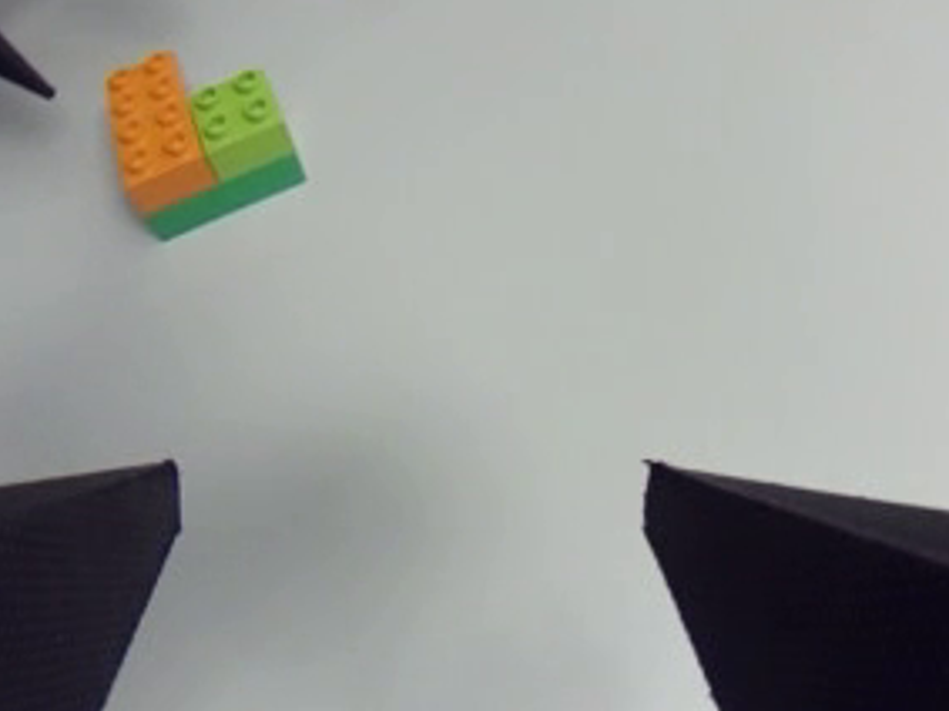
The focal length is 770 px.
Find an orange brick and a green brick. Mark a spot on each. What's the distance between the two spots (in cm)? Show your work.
Orange brick: at (165, 172), depth ≈ 26.3 cm
Green brick: at (239, 122), depth ≈ 26.9 cm
Offset across the image ≈ 3.2 cm
Depth offset = 26.9 − 26.3 = 0.6 cm
Straight-line distance = √(offset across the image² + depth offset²) = √(3.2² + 0.6²) = 3.3 cm
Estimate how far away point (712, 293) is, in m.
0.26
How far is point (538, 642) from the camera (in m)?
0.21
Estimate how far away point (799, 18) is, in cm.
32.1
